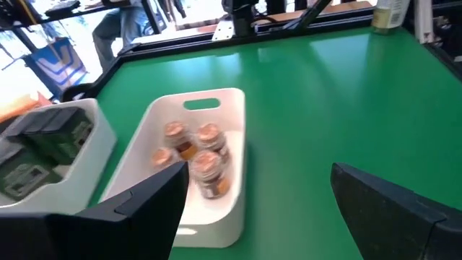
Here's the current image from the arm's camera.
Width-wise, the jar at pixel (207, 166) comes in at 0.04 metres.
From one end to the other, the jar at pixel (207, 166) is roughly 0.06 metres.
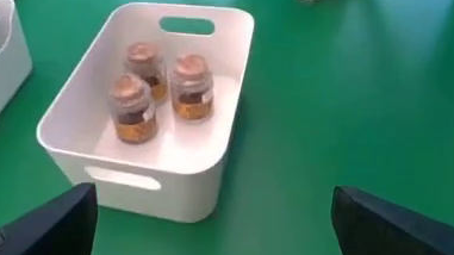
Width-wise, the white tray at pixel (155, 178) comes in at 0.16 metres.
